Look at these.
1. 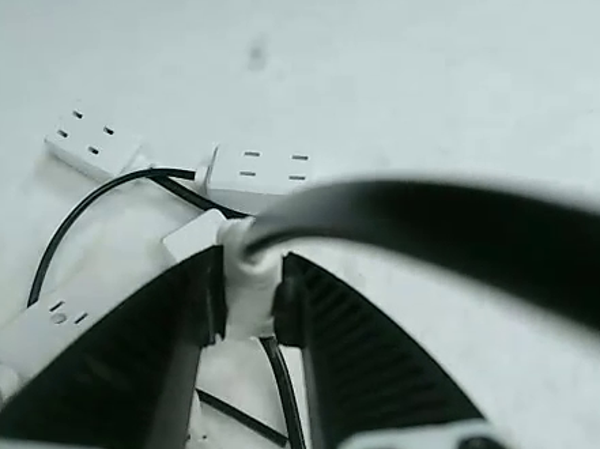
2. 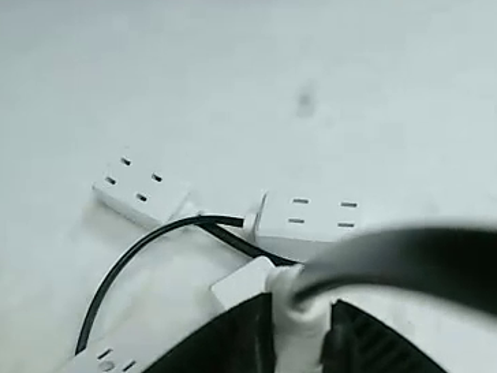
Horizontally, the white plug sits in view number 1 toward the left.
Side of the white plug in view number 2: left.
